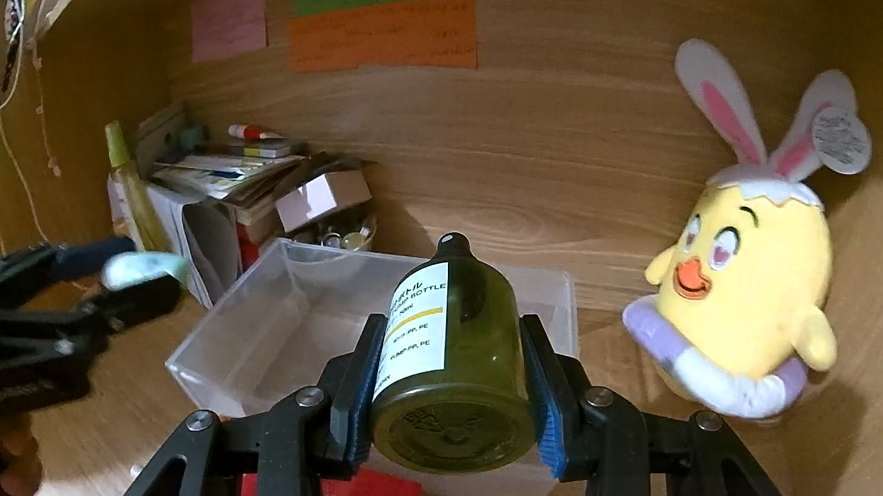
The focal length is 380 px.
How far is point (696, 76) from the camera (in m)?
0.230
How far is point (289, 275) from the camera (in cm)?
33.9
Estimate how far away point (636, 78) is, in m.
0.265
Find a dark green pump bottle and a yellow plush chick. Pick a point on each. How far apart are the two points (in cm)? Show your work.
Dark green pump bottle: at (457, 365), depth ≈ 7.9 cm
Yellow plush chick: at (755, 279), depth ≈ 17.3 cm
Difference in the image plane ≈ 18.5 cm
Depth difference = 17.3 - 7.9 = 9.4 cm
Distance = √(difference in the image plane² + depth difference²) = √(18.5² + 9.4²) = 20.8 cm
